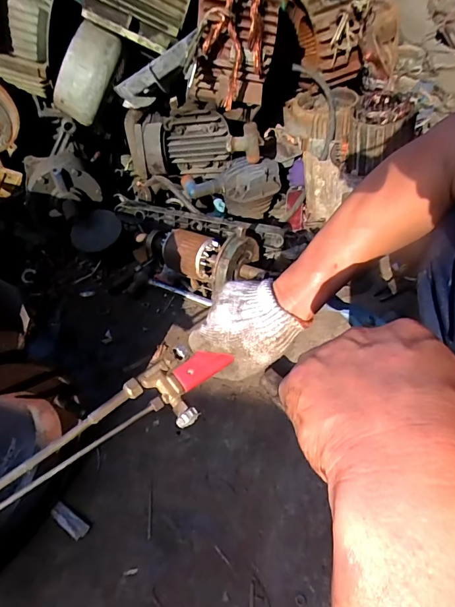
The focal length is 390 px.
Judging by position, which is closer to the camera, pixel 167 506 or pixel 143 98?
pixel 167 506

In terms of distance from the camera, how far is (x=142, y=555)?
0.604 metres

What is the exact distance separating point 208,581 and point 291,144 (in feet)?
3.384

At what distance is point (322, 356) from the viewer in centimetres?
20.6

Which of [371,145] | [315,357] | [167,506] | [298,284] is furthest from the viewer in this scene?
[371,145]

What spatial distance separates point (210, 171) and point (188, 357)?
27.24 inches

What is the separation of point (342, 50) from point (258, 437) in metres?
0.972

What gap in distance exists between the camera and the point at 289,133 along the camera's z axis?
113.2 centimetres

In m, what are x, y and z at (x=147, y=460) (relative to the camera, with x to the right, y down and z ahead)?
(-0.141, 0.275, 0.684)

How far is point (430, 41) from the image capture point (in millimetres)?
1730

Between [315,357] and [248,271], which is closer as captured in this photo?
[315,357]

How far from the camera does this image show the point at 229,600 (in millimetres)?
564

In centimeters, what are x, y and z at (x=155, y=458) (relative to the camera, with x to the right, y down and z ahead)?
(-12.6, 27.4, 68.6)

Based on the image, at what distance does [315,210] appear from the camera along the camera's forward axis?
3.366ft

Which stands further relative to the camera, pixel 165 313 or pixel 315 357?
pixel 165 313

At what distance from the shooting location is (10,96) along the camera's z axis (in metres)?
0.939

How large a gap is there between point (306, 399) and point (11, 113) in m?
1.077

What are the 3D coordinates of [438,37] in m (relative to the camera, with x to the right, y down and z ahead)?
(0.951, -1.195, 1.753)

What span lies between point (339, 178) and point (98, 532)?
2.647 feet

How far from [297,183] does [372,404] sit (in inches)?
39.90

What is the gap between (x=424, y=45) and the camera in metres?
1.671

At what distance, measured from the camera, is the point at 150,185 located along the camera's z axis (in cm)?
104.2

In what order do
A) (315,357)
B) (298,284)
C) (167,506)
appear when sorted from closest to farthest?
(315,357), (298,284), (167,506)
